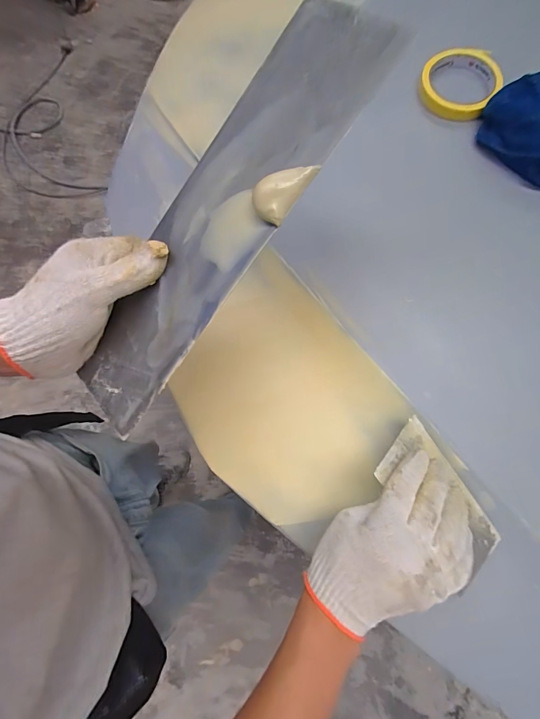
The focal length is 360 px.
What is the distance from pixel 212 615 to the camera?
1.220 metres

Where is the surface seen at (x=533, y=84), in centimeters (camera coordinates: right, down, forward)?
(29.1, -30.4, 37.4)

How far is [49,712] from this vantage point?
0.331 m

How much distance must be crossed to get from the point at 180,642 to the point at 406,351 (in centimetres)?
121.8

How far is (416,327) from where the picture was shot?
21.28 inches

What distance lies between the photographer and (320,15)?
24.2 cm

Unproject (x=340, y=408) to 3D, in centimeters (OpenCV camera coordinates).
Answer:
(8.1, 5.5, 40.9)

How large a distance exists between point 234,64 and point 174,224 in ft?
1.320

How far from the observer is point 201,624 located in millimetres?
1215

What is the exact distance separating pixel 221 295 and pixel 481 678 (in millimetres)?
516

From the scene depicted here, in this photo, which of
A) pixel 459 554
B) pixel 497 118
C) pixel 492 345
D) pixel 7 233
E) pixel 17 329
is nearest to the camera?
pixel 17 329

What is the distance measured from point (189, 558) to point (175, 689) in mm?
888

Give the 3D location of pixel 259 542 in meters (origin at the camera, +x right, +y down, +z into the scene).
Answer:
(-0.030, 0.631, 1.289)

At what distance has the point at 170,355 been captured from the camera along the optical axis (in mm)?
276

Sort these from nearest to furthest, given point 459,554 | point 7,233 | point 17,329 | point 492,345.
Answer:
point 17,329
point 459,554
point 492,345
point 7,233

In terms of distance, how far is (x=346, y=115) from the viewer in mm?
225

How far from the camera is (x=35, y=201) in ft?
5.295

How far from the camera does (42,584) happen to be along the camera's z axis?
303mm

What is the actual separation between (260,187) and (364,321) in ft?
1.170

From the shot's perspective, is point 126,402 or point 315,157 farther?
point 126,402

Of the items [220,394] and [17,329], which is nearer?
[17,329]

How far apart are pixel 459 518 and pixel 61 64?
249.9cm
